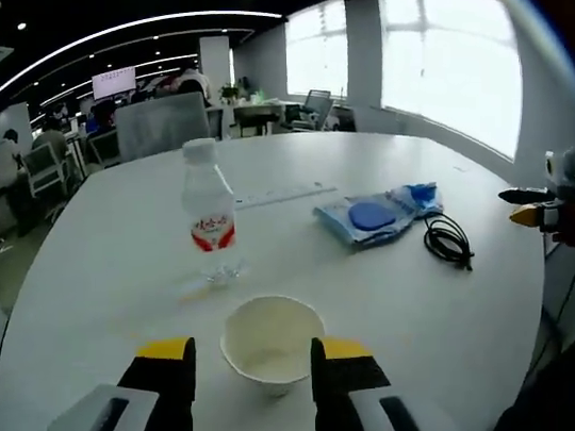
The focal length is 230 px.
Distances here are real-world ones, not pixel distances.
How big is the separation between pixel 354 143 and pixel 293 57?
3.915m

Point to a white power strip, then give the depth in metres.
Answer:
(280, 193), 0.483 metres

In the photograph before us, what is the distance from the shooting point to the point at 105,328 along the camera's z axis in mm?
202

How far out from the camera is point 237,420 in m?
0.140

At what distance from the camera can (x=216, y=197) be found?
0.726 ft

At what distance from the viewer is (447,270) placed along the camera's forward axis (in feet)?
0.948

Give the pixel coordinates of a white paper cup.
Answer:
[272, 341]

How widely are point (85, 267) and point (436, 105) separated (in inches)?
109.39

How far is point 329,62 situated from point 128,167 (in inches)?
132.29

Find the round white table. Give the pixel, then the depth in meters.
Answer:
[94, 271], 0.283 meters

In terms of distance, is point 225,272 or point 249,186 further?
point 249,186

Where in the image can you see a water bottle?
(209, 213)

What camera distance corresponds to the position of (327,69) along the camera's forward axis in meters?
3.021

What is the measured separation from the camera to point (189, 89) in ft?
4.829

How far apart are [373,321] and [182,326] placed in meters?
0.226

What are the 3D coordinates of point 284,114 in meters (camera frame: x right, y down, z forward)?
(-0.012, -1.400, 2.924)

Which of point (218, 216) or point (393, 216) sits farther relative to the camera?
point (393, 216)

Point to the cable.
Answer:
(448, 242)

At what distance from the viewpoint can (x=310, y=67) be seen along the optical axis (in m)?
3.324

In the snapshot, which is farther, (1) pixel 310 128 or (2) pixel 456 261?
(1) pixel 310 128

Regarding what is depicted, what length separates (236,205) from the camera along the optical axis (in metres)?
0.446

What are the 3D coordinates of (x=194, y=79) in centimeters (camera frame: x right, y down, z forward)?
(-69.7, -110.1, 145.3)
